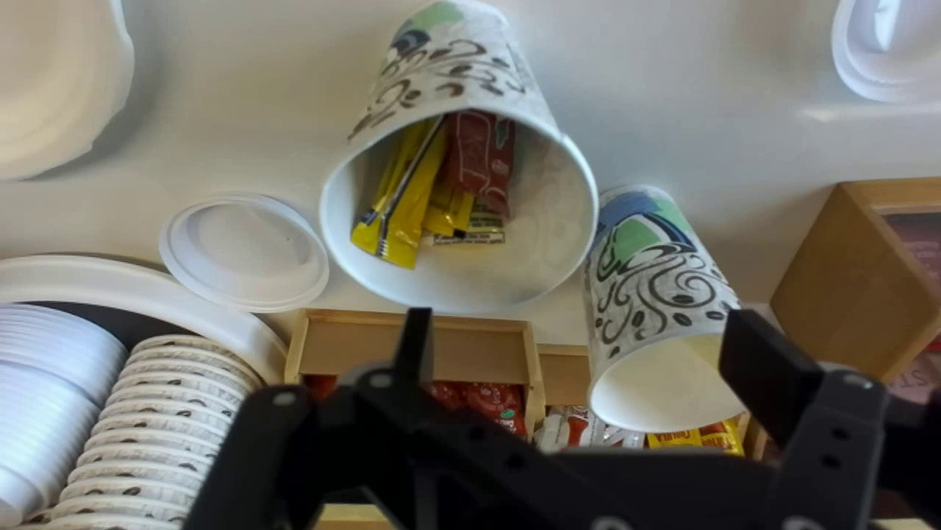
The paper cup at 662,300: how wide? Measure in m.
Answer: 0.067m
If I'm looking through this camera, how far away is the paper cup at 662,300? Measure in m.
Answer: 0.228m
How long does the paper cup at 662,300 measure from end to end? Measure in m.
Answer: 0.126m
